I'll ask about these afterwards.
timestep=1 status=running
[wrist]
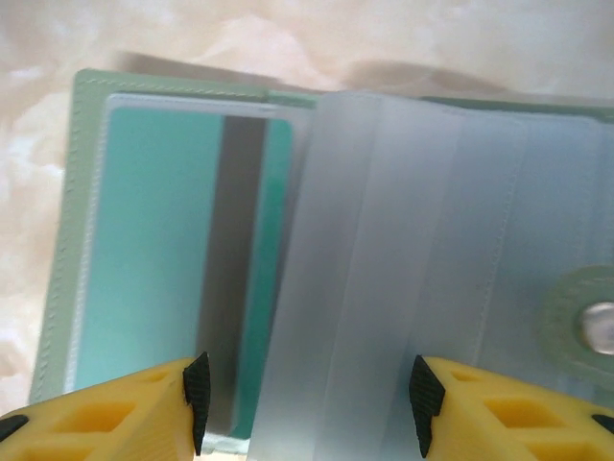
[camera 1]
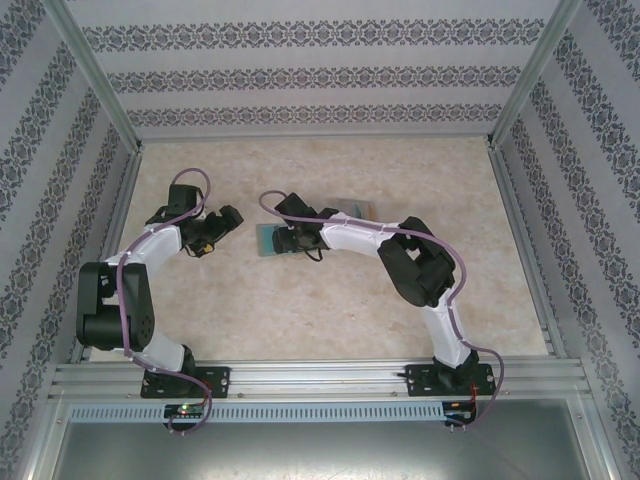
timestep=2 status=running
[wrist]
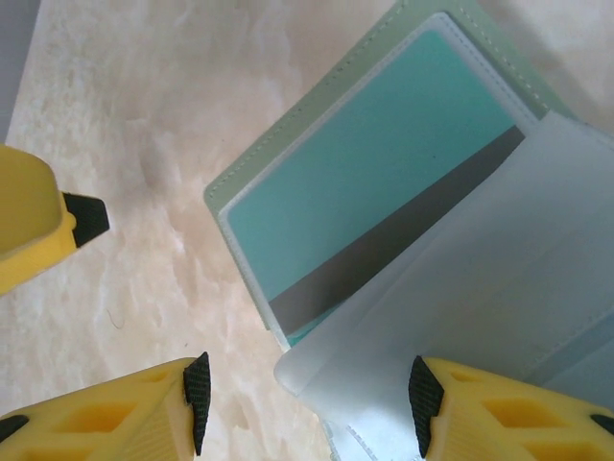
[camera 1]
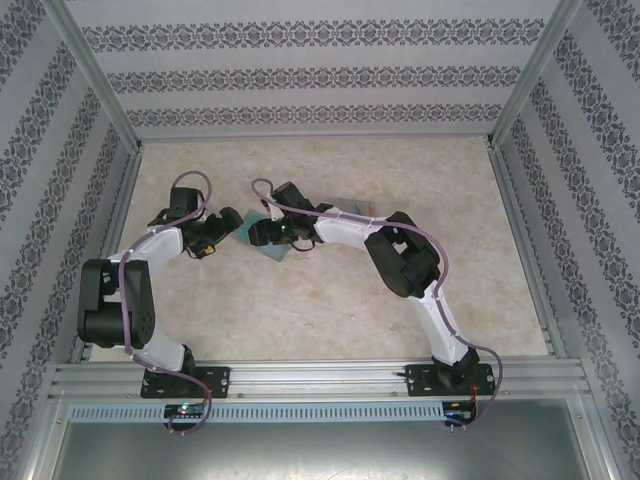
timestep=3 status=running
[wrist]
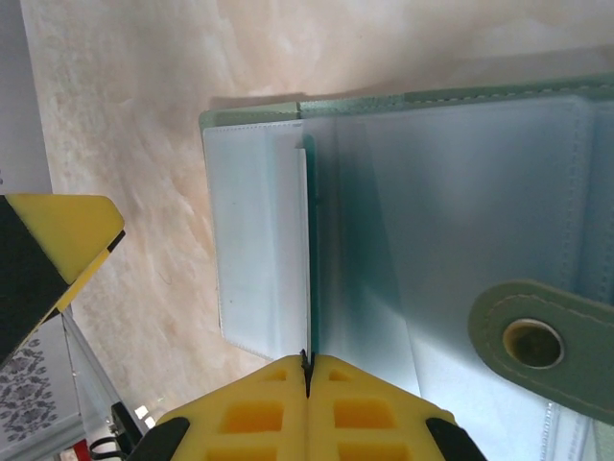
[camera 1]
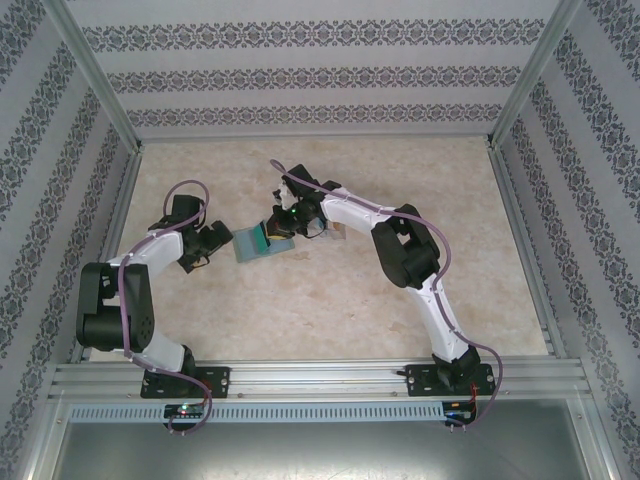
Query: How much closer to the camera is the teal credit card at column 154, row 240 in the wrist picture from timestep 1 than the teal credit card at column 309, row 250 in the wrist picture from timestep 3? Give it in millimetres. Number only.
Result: 20
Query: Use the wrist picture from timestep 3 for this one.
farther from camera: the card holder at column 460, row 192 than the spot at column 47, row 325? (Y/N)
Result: N.
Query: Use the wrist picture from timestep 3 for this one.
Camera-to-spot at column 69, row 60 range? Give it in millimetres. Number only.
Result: 280
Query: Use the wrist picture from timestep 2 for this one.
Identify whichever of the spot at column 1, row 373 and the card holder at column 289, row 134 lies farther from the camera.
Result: spot at column 1, row 373
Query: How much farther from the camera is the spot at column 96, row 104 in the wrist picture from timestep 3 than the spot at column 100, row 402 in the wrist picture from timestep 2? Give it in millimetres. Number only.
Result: 193
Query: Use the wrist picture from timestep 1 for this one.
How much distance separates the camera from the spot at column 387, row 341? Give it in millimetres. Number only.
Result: 94
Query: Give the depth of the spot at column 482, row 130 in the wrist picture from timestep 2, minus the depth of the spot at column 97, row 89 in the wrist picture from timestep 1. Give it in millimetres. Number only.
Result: -24
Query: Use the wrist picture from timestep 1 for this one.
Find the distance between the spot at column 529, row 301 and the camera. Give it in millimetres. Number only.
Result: 89
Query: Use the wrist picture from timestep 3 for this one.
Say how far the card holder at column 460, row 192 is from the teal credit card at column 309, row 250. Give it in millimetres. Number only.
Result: 54
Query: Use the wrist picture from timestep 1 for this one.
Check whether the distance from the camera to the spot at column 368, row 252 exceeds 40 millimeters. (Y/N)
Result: Y.
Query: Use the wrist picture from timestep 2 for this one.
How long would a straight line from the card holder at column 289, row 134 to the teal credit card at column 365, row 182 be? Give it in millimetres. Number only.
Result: 32
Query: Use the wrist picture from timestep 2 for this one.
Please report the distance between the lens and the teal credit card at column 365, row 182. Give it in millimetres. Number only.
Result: 106
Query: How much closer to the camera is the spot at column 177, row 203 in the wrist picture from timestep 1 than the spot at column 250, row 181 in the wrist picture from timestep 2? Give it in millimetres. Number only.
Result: 22
